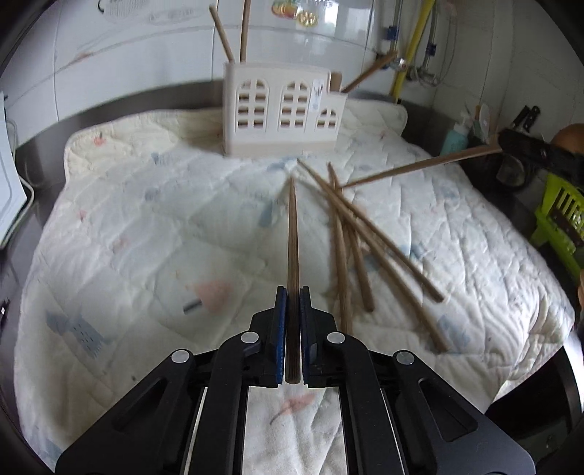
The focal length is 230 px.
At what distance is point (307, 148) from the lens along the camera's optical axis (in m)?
0.342

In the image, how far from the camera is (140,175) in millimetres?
256

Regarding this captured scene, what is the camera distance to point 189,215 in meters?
0.206

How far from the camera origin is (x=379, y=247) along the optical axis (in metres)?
0.198

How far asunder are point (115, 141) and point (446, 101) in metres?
0.854

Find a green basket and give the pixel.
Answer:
[562, 219]

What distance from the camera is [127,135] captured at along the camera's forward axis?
0.277m

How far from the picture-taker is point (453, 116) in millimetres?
487

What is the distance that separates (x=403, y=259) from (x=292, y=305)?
12.9 cm

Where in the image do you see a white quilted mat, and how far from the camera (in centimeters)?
(146,238), 17.7 centimeters

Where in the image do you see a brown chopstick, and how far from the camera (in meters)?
(292, 227), 0.193 meters

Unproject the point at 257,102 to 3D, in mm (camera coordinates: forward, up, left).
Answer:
(264, 181, 50)

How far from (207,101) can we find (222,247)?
301 mm

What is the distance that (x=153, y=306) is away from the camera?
131mm

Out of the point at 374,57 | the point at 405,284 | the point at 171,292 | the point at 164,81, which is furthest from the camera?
the point at 374,57

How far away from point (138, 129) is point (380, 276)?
41.4 cm

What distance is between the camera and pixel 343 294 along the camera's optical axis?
16.0cm

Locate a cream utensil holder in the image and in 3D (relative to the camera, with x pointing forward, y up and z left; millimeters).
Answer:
(283, 110), at (282, 178, 15)

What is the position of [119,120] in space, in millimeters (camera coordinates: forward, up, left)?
(257, 197, 296)

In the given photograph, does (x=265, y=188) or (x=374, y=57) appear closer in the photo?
(x=265, y=188)

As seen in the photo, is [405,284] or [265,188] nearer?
[405,284]
